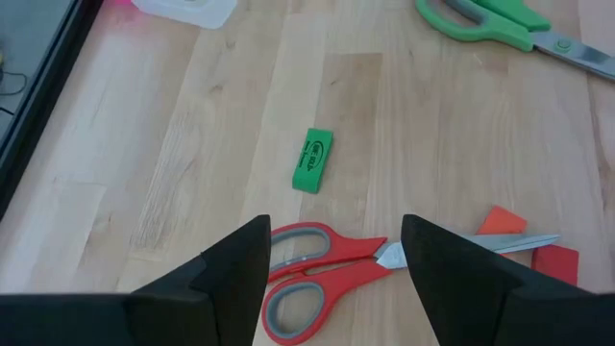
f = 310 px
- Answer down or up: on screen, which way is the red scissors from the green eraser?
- Down
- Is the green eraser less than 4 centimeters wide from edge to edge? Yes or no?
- Yes
